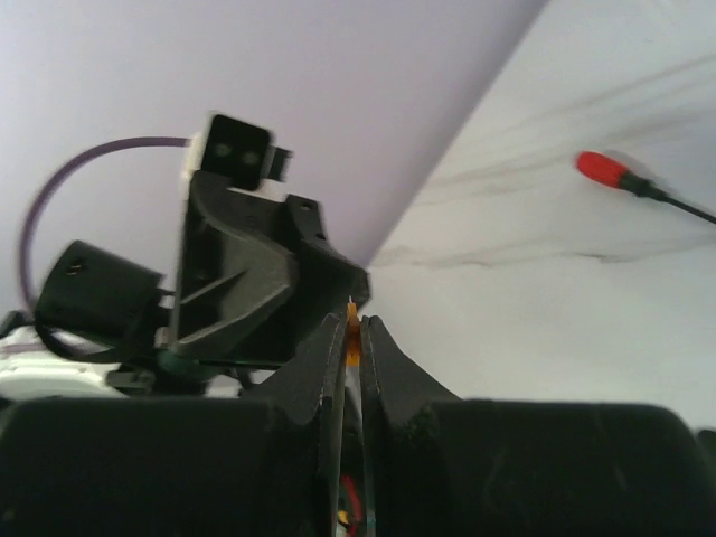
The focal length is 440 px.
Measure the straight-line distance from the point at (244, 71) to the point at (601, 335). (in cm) Approx. 56.7 centimeters
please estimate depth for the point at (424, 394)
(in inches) Approx. 3.2 inches
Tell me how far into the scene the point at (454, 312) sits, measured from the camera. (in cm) Approx. 49.8 centimeters
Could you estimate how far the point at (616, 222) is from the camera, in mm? Approx. 368 millimeters
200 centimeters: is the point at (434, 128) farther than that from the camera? No
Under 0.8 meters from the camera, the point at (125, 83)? Yes
